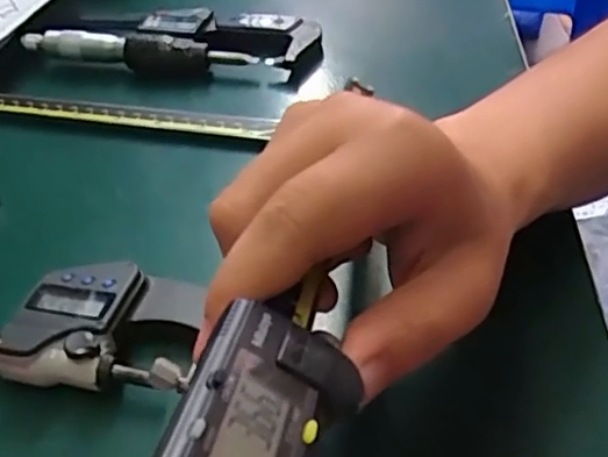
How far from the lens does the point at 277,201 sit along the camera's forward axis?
176 mm

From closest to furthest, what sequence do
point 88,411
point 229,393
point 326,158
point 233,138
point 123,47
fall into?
1. point 229,393
2. point 326,158
3. point 88,411
4. point 233,138
5. point 123,47

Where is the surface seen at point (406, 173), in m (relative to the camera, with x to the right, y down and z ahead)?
(0.025, -0.014, 0.180)

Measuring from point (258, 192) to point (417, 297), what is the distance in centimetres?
5.0

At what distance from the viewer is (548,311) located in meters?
0.280

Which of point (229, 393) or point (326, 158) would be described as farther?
point (326, 158)

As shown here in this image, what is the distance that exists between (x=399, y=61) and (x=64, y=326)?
74.3cm

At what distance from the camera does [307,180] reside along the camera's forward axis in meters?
0.176

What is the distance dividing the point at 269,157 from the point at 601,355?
154 millimetres

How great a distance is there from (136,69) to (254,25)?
0.254 ft

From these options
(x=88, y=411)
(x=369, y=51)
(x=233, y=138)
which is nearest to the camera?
(x=88, y=411)

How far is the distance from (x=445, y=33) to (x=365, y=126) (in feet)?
2.654

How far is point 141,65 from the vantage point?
0.418m

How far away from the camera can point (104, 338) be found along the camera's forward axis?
265mm

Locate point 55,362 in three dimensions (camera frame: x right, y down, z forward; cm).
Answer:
(-9.4, 5.1, 25.9)

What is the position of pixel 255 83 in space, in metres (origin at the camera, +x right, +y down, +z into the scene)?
(-0.029, -0.085, 0.416)

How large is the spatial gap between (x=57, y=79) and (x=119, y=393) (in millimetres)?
242

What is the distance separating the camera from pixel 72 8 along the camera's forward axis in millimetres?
453

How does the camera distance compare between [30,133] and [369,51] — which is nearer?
[30,133]

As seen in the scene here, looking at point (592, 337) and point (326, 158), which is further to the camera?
point (592, 337)

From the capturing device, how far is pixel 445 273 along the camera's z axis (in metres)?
0.195

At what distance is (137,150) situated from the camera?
37.5cm

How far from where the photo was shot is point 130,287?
0.923 ft
